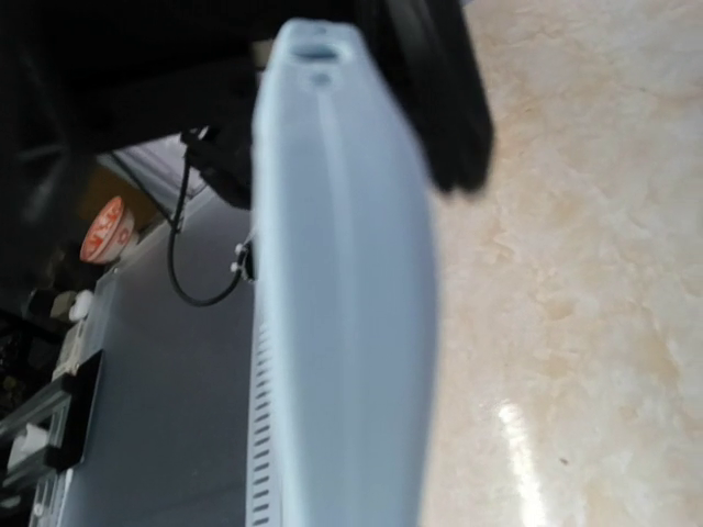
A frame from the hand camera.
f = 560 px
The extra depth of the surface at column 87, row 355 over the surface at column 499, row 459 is 48 cm.
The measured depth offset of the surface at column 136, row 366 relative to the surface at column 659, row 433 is 40 cm.
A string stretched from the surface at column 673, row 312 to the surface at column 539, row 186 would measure 14 cm.
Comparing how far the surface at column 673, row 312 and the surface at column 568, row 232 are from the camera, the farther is the surface at column 568, row 232.
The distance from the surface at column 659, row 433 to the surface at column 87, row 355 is 75 cm.
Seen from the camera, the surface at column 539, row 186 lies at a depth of 38 cm.
